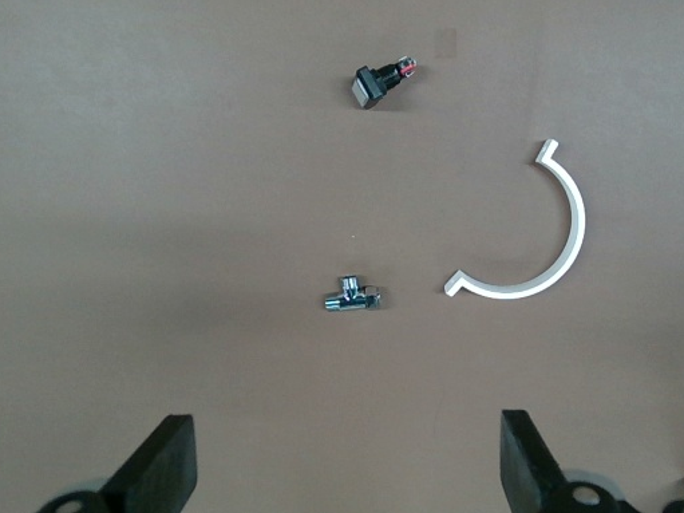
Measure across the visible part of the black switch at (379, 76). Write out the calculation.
Real size: about 5.9 cm
Edges: (355, 96), (402, 58)
Size in pixels = sqrt((402 - 355)^2 + (96 - 58)^2) = 60 px
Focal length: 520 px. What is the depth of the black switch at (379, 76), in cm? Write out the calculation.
Depth = focal length * real size / size in pixels = 520 * 5.9 / 60 = 51.1 cm
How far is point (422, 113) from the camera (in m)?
0.543
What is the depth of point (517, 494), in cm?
12.9
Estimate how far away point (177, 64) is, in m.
0.543
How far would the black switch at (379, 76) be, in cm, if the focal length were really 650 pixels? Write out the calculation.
Depth = focal length * real size / size in pixels = 650 * 5.9 / 60 = 63.9 cm
